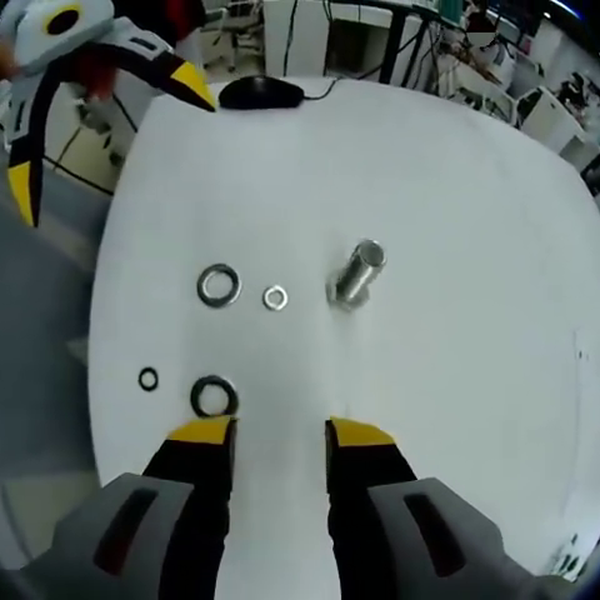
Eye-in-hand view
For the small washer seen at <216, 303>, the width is 3.4 cm.
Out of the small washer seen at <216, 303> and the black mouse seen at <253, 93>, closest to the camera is the small washer.
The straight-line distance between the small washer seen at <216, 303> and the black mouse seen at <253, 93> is 26.9 cm.
